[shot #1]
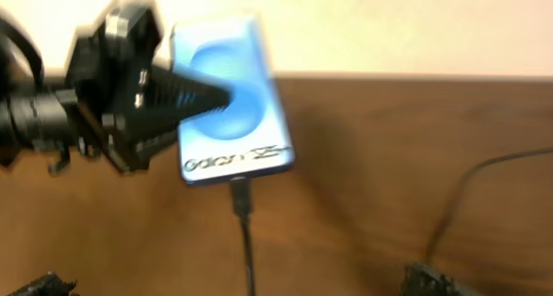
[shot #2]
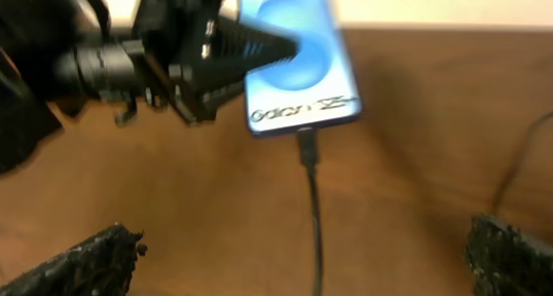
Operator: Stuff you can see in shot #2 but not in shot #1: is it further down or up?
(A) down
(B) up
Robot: A
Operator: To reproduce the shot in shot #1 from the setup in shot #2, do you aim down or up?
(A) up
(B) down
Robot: A
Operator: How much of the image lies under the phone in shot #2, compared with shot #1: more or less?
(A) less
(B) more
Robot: B
